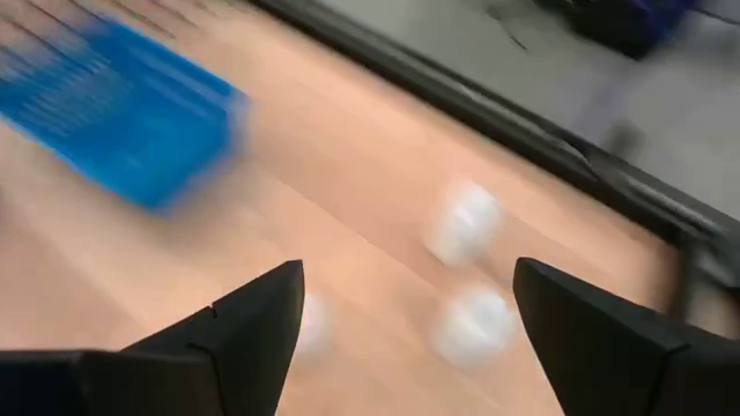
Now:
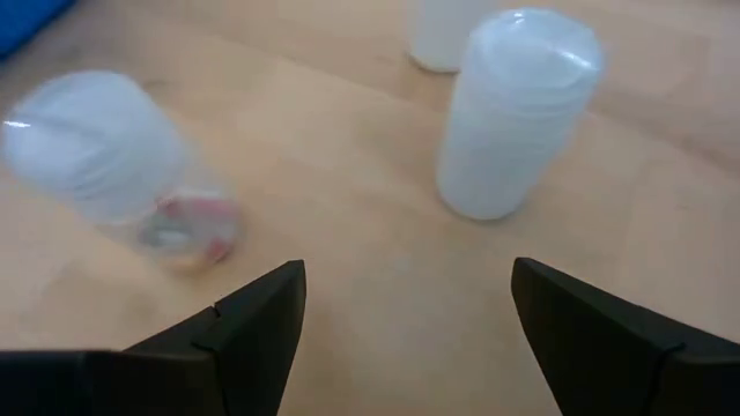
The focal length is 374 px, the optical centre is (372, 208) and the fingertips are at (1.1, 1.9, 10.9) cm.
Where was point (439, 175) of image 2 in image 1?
[433, 331]
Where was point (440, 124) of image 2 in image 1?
[438, 298]
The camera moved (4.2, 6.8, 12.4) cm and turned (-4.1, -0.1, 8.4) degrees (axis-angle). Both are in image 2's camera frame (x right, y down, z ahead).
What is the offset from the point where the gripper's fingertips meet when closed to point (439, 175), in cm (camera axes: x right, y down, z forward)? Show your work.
Match in image 1: (433, 331)
Lens distortion: small
With the camera's turn undone = (433, 331) rotated by (4.1, 0.1, -8.4) degrees = (448, 292)
Disparity in y = 292 − 175 = 117 px
Pixels from centre = 292 − 208 = 84 px
Depth = (focal length × move down − pixels from centre × move ahead) ÷ disparity = (374 × 6.8 − 84 × 12.4) ÷ 117 = (2543.2 − 1041.6) ÷ 117 = 1501.6 ÷ 117 = 12.8 cm
Right of the camera = (x − centre x) × depth ÷ focal length = (439 − 372) × 12.8 ÷ 374 = 2.3 cm
Down from the camera = (y − centre y) × depth ÷ focal length = (175 − 208) × 12.8 ÷ 374 = -1.1 cm
From the fingertips = (right, down, depth) − fingertips = (2.3, -1.1, 12.8) − (1.1, 1.9, 10.9) = (1.2, -3.0, 1.9) cm
Would closing now pinch that exact spot? no
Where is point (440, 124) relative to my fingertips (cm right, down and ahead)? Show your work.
Match in image 1: (438, 298)
Lens distortion: small
With the camera's turn undone = (438, 298) rotated by (4.1, 0.1, -8.4) degrees = (448, 260)
Disparity in y = 260 − 124 = 136 px
Pixels from centre = 260 − 208 = 52 px
Depth = (focal length × move down − pixels from centre × move ahead) ÷ disparity = (374 × 6.8 − 52 × 12.4) ÷ 136 = (2543.2 − 644.8) ÷ 136 = 1898.4 ÷ 136 = 14.0 cm
Right of the camera = (x − centre x) × depth ÷ focal length = (440 − 372) × 14.0 ÷ 374 = 2.5 cm
Down from the camera = (y − centre y) × depth ÷ focal length = (124 − 208) × 14.0 ÷ 374 = -3.1 cm
From the fingertips = (right, down, depth) − fingertips = (2.5, -3.1, 14.0) − (1.1, 1.9, 10.9) = (1.4, -5.0, 3.1) cm
Would closing now pinch that exact spot? no
